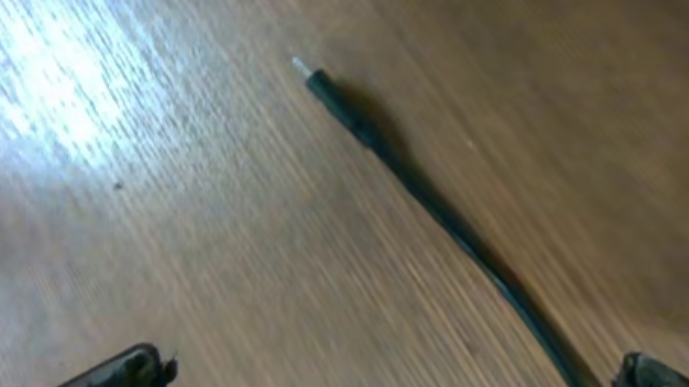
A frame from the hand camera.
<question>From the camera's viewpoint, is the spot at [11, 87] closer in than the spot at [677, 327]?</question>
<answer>No.</answer>
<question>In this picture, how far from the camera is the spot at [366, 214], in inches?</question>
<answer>5.7</answer>
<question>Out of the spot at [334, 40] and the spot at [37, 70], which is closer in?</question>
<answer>spot at [334, 40]</answer>
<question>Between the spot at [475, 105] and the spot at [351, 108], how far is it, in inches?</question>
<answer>1.4</answer>
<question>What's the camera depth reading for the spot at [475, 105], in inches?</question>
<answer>5.5</answer>
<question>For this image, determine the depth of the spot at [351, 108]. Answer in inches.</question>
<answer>5.9</answer>
